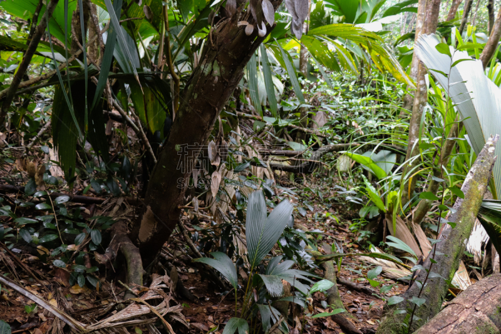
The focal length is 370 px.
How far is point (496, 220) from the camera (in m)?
2.275
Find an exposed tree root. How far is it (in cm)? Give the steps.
Position in the image: (127, 253)
Endpoints: (113, 225), (133, 296)
Apparent size = √((133 - 113)² + (296 - 225)²) = 74 px
Physical size ≈ 45.8 cm
Distance from the camera = focal length × physical size / apparent size = 370 × 45.8 / 74 = 229.0 cm
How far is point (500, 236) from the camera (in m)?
2.348
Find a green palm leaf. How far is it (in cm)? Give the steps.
Position in the image: (263, 226)
Endpoints: (253, 267), (262, 190)
Apparent size = √((262 - 253)² + (267 - 190)²) = 78 px
Physical size ≈ 44.1 cm
Distance from the camera = focal length × physical size / apparent size = 370 × 44.1 / 78 = 209.2 cm
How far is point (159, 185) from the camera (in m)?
2.161
